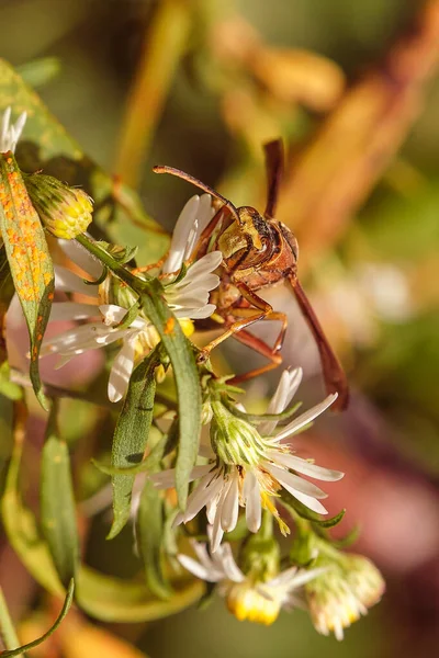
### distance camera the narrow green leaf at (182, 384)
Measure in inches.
~2.6 in.

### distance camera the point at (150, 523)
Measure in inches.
~3.2 in.

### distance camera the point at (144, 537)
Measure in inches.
~3.2 in.

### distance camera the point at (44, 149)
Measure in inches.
~3.4 in.

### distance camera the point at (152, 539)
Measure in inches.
~3.2 in.

